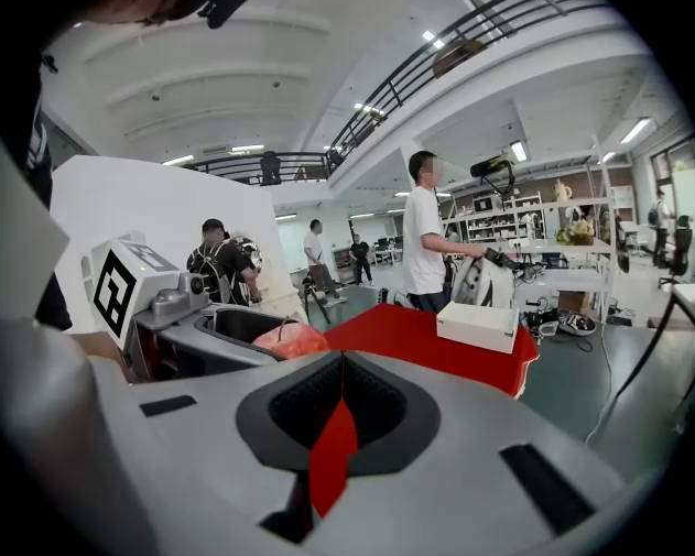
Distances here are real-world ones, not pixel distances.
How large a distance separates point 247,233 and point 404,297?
205.7 cm

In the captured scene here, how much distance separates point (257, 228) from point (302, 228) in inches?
122.79

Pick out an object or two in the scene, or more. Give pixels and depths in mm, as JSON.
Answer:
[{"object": "apple", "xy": [289, 340], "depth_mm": 127}]

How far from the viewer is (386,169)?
287.8 centimetres

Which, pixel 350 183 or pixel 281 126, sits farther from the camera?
pixel 281 126

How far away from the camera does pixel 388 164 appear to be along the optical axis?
2.63 meters

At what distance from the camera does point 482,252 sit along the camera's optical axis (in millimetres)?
739

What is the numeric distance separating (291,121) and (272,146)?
1417 mm

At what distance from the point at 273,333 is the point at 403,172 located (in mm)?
4473

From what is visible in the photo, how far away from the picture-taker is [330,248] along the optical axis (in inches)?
206.12

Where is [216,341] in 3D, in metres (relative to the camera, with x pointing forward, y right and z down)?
(0.092, -0.089, 0.044)

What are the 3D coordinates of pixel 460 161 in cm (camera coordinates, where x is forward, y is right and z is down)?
(301.0, 272.4, -277.7)

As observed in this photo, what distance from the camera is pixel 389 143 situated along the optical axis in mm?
2068

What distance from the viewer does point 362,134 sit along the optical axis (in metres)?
2.77

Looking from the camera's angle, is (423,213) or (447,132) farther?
(447,132)

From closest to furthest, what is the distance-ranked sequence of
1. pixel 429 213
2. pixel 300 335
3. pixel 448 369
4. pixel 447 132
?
pixel 300 335
pixel 448 369
pixel 429 213
pixel 447 132

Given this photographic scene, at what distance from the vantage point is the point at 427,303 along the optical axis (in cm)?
98.5

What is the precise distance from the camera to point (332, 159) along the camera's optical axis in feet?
12.73
